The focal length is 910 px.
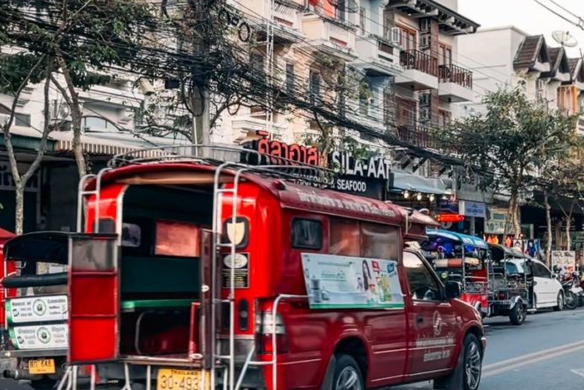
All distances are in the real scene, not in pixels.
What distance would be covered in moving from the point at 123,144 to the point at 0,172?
2.98 m

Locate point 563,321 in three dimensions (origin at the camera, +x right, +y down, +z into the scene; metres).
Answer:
(7.45, 3.45, 24.85)

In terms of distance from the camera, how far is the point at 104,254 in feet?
26.0

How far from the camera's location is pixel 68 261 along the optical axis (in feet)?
25.3

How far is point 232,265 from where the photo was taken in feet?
25.2

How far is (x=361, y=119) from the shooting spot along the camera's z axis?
29.9 meters

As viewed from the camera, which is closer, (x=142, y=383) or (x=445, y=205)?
(x=142, y=383)

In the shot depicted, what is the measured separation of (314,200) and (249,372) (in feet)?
5.63

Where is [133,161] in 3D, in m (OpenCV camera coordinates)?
(-1.44, -0.30, 8.35)

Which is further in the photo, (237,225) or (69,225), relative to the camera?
(69,225)

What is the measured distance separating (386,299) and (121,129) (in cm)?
1231

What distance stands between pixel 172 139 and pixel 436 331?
14.6 metres

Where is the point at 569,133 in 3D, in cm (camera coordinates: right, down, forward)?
(1001, -223, 3289)

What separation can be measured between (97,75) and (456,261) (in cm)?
951

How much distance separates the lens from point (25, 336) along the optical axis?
424 inches

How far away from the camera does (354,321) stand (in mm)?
8531

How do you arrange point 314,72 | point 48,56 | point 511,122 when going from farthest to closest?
1. point 511,122
2. point 314,72
3. point 48,56

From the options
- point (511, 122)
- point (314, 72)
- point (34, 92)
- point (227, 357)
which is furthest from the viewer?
point (511, 122)

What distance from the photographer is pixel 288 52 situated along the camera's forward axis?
27781 mm

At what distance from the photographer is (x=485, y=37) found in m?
46.3

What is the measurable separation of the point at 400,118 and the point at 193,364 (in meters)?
27.6

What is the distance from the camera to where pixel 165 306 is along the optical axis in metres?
8.94
